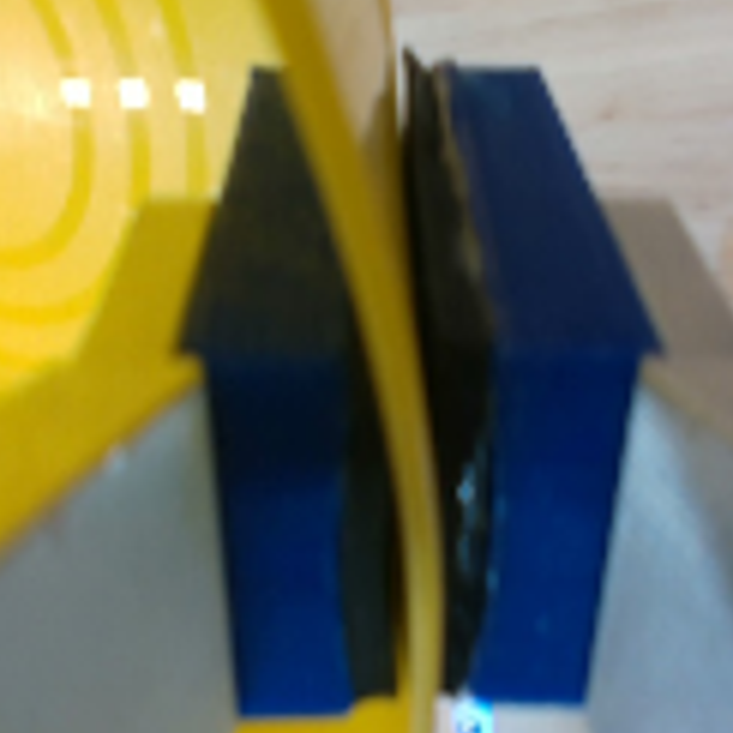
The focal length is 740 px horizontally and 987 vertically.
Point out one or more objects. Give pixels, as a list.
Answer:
- yellow vessel (105, 255)

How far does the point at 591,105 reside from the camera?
0.290 metres

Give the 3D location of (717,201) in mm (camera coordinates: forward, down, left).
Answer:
(310, -51, -146)

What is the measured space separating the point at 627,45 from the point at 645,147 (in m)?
0.035

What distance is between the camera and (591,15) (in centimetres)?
27.2

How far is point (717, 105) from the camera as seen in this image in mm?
287

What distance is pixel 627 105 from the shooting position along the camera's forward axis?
0.289m

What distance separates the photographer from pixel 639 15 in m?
0.271

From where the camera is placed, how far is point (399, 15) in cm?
27.6

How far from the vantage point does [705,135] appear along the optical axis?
0.966ft

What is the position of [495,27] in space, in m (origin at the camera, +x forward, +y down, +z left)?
(0.276, -0.094, -0.048)

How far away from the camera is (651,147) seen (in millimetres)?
298
